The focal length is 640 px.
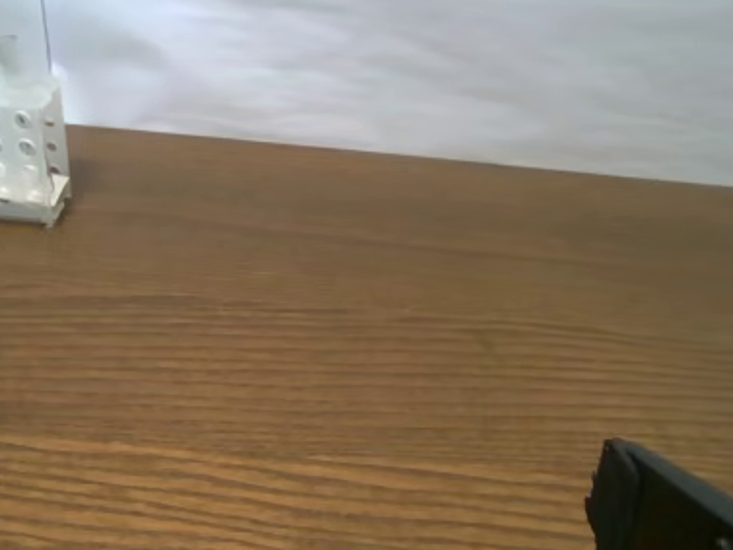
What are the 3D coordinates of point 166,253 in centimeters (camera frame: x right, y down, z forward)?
(-14.1, -1.5, 43.4)

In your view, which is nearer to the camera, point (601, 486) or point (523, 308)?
point (601, 486)

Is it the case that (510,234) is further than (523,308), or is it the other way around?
(510,234)

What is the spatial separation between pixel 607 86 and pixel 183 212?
0.413 m

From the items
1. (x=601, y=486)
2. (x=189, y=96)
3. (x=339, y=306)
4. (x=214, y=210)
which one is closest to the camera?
(x=601, y=486)

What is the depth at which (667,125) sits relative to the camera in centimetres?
65.9

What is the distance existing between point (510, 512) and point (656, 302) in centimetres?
25.0

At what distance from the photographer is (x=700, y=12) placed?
1.965 feet

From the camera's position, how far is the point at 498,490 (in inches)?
12.47

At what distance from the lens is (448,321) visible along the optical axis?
16.79 inches

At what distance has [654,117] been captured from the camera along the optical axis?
0.653 m

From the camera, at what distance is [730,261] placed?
0.570m

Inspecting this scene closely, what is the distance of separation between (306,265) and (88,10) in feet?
1.012

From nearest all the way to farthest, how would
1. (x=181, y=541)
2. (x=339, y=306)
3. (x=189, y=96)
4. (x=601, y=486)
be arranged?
(x=601, y=486) → (x=181, y=541) → (x=339, y=306) → (x=189, y=96)

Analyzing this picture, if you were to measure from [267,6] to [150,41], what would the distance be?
0.357 ft

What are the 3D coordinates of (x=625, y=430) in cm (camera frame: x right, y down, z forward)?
(14.1, 8.6, 37.1)

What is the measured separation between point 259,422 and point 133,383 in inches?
2.82

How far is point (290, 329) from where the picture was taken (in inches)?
15.30

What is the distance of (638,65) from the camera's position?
62.0cm

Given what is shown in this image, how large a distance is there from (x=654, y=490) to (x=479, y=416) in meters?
0.274

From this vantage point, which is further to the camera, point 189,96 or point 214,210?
point 189,96

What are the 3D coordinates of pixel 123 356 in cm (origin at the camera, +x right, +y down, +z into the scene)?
(-13.6, 4.6, 34.2)

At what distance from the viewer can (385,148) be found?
638 millimetres
